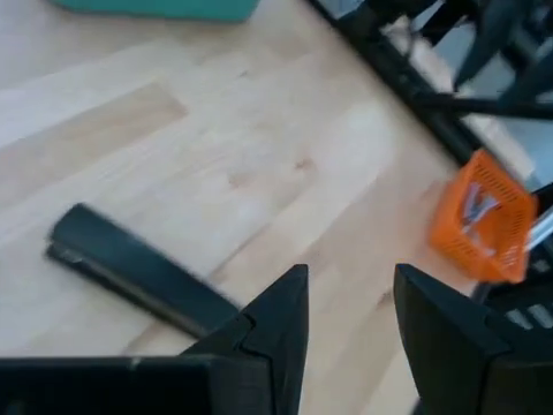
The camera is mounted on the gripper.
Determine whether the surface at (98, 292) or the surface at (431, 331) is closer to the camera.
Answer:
The surface at (431, 331).
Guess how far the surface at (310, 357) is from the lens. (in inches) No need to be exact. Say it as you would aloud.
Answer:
Thirteen inches.
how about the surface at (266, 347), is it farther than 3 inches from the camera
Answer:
Nope.
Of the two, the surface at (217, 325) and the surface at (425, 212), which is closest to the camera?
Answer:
The surface at (217, 325).
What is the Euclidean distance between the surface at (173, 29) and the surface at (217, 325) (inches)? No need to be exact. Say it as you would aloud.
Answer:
Thirteen inches.
